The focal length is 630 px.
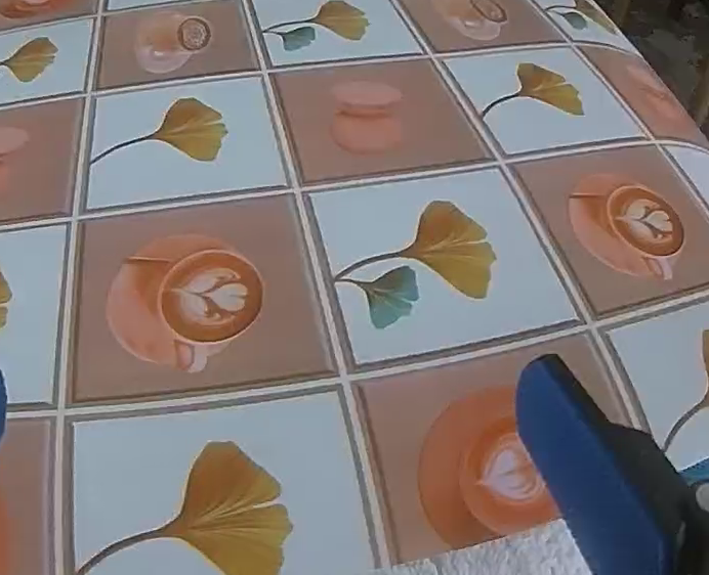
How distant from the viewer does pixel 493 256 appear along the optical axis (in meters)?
0.256

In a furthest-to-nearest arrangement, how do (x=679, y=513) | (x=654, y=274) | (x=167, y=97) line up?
(x=167, y=97)
(x=654, y=274)
(x=679, y=513)

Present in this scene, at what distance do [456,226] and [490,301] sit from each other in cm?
3.9

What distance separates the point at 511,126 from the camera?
12.18 inches

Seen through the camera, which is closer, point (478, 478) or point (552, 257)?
point (478, 478)

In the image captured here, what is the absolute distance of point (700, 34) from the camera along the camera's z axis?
51.88 inches

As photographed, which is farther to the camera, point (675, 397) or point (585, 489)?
point (675, 397)

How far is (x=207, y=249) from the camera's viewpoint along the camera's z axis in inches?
9.83

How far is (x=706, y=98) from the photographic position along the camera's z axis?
0.836 m

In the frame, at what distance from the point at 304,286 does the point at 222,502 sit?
8.9cm

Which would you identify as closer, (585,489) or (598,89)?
(585,489)

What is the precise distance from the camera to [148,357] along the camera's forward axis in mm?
217

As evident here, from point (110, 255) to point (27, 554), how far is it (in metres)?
0.126

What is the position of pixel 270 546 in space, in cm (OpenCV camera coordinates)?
(-2.3, 8.0, 18.1)

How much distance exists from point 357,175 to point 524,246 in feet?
0.265

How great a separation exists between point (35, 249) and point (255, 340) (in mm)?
106

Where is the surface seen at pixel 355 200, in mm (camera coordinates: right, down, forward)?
(0, -38, 272)

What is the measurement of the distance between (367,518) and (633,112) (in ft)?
0.869

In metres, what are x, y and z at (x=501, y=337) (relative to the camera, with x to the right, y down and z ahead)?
(0.055, 0.019, 0.232)

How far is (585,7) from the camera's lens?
1.352 feet

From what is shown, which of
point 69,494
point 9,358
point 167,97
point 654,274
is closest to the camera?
point 69,494

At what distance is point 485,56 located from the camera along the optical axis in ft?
1.146

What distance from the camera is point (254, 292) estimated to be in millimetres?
239
